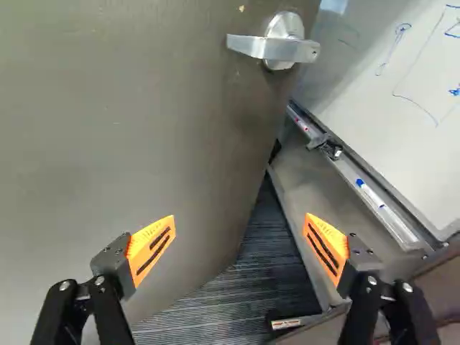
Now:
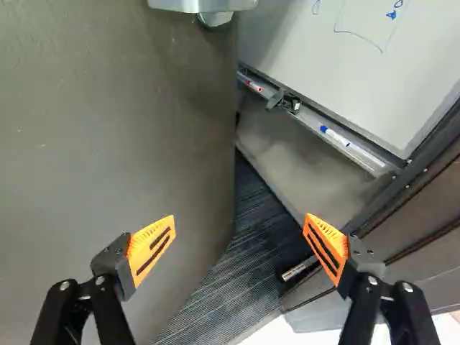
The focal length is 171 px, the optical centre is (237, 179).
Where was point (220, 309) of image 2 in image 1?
[197, 328]
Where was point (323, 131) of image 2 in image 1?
[359, 185]
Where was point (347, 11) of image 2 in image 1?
[409, 80]
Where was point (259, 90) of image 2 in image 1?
[305, 129]
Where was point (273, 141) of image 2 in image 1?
[306, 180]
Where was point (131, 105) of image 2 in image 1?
[188, 113]
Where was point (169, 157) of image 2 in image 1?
[203, 163]
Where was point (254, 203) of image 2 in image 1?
[268, 235]
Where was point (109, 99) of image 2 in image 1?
[174, 104]
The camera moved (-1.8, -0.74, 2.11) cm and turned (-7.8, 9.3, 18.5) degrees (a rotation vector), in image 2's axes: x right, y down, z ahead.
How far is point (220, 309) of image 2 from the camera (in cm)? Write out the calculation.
Same point in image 1: (197, 328)
Lens distortion: small
Without the rotation = (197, 328) rotated by (7.8, -9.3, -18.5) degrees = (216, 303)
Shift in y = 303 - 309 = -6 px, too small to triangulate
Depth ≈ 79.0 cm
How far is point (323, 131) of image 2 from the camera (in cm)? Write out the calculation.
Same point in image 1: (359, 185)
Lens distortion: small
Without the rotation = (359, 185) rotated by (7.8, -9.3, -18.5) degrees = (316, 131)
Shift in x = 316 - 323 = -7 px, too small to triangulate
Depth ≈ 60.1 cm
